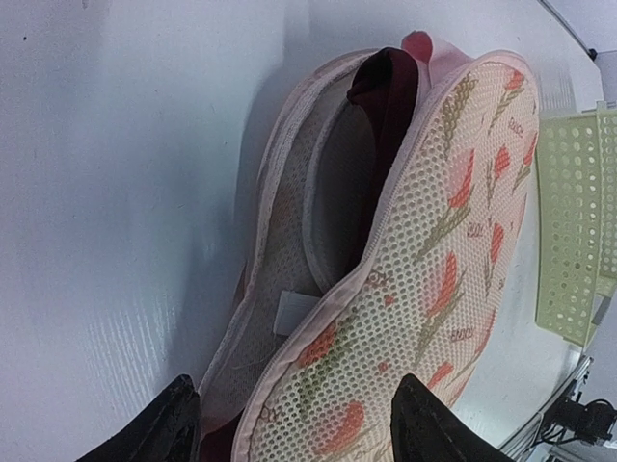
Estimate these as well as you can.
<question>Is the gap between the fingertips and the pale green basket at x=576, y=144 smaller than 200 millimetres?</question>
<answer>No.</answer>
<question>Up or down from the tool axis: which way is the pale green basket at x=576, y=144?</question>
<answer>Up.</answer>
